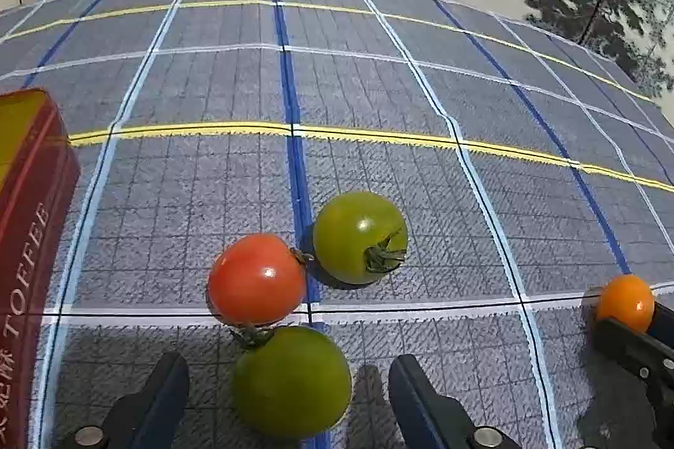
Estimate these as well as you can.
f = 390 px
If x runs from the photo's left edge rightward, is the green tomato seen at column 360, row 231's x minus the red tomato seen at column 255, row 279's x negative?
no
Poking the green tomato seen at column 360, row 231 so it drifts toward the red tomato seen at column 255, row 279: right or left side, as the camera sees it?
right
